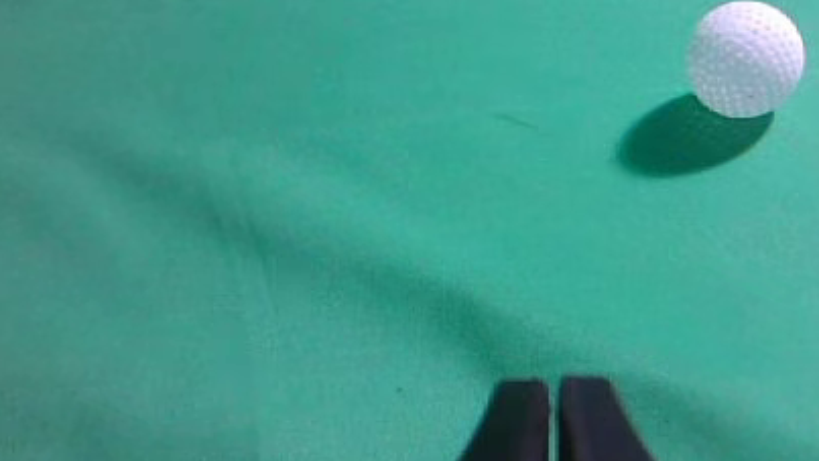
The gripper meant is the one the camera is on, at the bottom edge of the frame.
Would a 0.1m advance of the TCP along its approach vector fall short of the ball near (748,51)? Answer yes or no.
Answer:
yes
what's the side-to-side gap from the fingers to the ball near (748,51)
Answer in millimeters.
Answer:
63mm to the right
